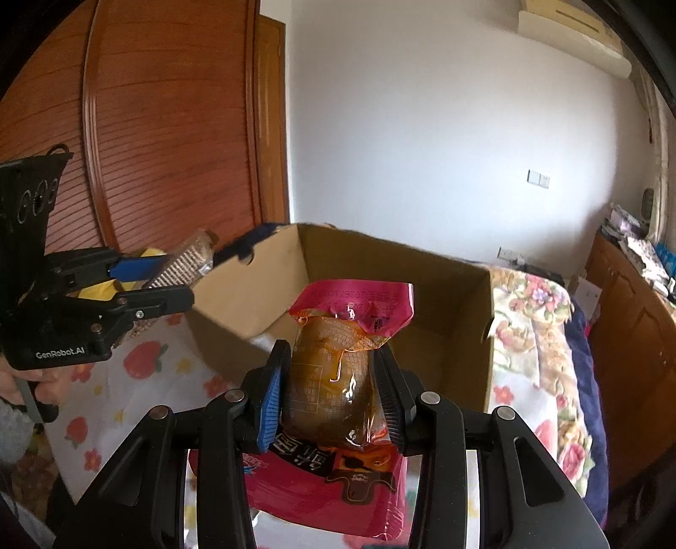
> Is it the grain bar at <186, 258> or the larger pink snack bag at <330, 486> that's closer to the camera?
larger pink snack bag
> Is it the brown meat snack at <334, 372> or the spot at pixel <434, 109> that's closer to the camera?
brown meat snack at <334, 372>
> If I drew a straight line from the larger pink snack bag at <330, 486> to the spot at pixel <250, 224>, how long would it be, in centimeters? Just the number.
120.5
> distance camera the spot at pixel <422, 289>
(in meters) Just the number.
0.356
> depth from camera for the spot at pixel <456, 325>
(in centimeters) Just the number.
35.1
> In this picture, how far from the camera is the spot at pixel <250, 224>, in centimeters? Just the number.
116.5
